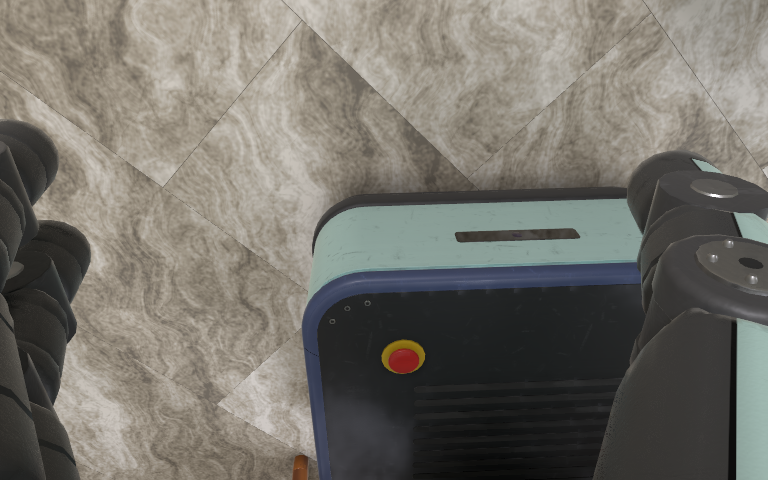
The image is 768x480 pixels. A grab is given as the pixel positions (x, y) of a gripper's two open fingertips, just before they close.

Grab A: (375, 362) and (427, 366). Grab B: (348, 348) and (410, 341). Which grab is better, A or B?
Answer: A

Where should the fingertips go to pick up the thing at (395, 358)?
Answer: [[378, 359], [427, 354]]

